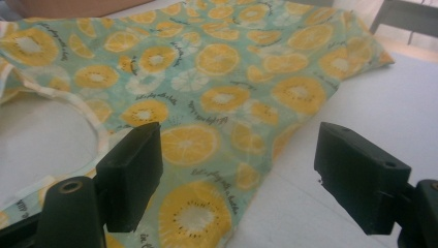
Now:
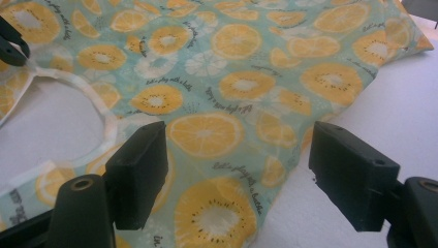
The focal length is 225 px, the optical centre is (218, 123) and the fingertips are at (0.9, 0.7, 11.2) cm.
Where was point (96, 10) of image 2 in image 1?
[91, 33]
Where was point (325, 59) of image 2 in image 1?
[295, 73]
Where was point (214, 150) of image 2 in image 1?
[193, 158]
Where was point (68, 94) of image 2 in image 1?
[64, 111]
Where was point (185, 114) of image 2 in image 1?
[170, 126]
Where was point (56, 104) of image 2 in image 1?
[53, 122]
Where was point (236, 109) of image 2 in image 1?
[214, 120]
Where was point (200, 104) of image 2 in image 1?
[184, 117]
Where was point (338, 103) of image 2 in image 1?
[303, 113]
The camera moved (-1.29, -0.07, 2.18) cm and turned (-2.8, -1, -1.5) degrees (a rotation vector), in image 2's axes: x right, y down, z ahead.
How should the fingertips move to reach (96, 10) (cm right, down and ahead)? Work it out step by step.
In image 1: (91, 33)
Lens distortion: small
Without the rotation = (91, 33) rotated by (2.8, 1, 1.5) degrees = (96, 18)
Shift in y = 18 - 10 = 8 px, too small to triangulate
Depth ~ 26.2 cm
Right of the camera ~ -14.4 cm
Down from the camera ~ -13.3 cm
Offset = (right, down, depth) - fingertips = (-14.4, -13.3, 26.2) - (0.9, 0.7, 11.2) = (-15.3, -14.0, 15.0) cm
Would the fingertips close on that exact spot? no
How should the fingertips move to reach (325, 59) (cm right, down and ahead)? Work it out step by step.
In image 1: (295, 73)
Lens distortion: small
Without the rotation = (295, 73) rotated by (2.8, 1, 1.5) degrees = (302, 63)
Shift in x = 302 - 325 = -23 px
Pixels from centre = 302 - 218 = 84 px
Depth = (focal length * move right - pixels from centre * move ahead) / shift = (225 * (-1.29) - 84 * 2.18) / (-23) = (-290.25 - 183.12) / (-23) = -473.37 / (-23) = 20.6 cm
Right of the camera = (x - centre x) * depth / focal length = (325 - 218) * 20.6 / 225 = 9.8 cm
Down from the camera = (y - centre y) * depth / focal length = (59 - 123) * 20.6 / 225 = -5.9 cm
Offset = (right, down, depth) - fingertips = (9.8, -5.9, 20.6) - (0.9, 0.7, 11.2) = (8.9, -6.6, 9.4) cm
Would the fingertips close on that exact spot? no
